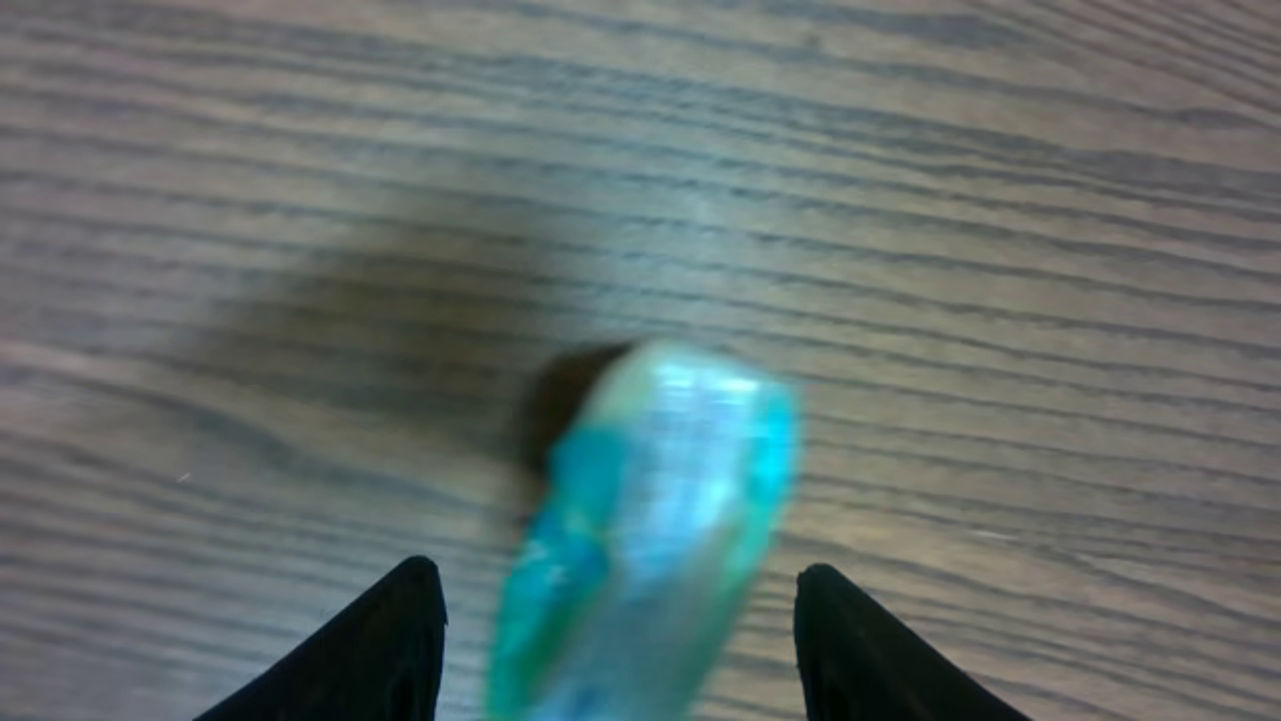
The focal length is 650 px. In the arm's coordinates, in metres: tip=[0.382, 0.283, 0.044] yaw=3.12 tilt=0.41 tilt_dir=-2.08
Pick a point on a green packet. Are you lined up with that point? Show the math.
Green packet: pixel (673, 457)
Spot straight below the gripper: (601, 528)
Error right in the image ≈ 0.014 m
Error up in the image ≈ 0.013 m
Image right, in the arm's axes = (cos(yaw), sin(yaw)) = (cos(3.12), sin(3.12)) = (-1.000, 0.022)
Image up, in the arm's axes = (-sin(yaw), cos(yaw)) = (-0.022, -1.000)
Move = error right * image right + error up * image up = 0.014 * (-1.000, 0.022) + 0.013 * (-0.022, -1.000) = (-0.014, -0.013) m
New position = tip + move = (0.382, 0.283) + (-0.014, -0.013) = (0.368, 0.270) m
Distance to move = sqrt((-0.014)^2 + (-0.013)^2) = 0.019 m
Lined up (within 0.02 m)? 0.019 < 0.02, so yes
